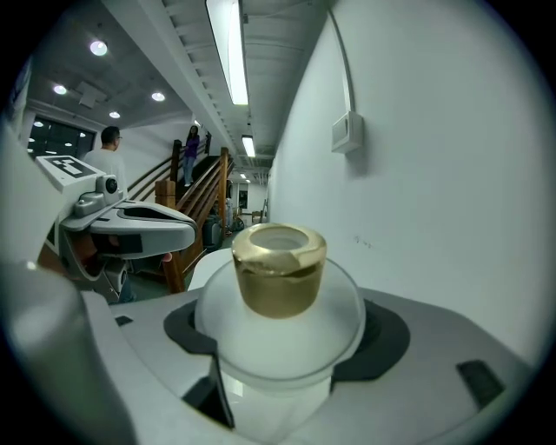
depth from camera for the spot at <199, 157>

12.9 feet

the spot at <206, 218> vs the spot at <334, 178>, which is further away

The spot at <206, 218>

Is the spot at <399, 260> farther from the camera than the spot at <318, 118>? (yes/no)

No

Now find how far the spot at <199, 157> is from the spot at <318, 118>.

16.0 feet

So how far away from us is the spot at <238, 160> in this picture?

11.8 feet

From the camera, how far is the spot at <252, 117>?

6.5 feet

